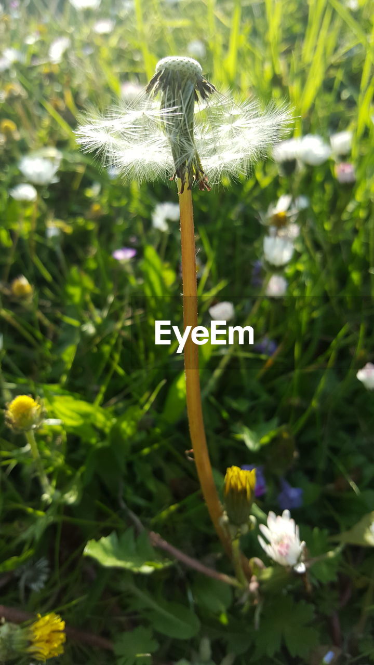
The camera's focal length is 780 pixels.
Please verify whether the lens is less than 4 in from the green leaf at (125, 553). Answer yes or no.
No.
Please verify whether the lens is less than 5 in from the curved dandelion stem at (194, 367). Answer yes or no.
No.
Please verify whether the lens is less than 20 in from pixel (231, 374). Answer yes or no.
Yes.
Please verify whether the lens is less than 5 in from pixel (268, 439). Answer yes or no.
No.
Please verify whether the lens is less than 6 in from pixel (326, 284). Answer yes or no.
No.
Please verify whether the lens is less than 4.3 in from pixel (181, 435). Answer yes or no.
No.
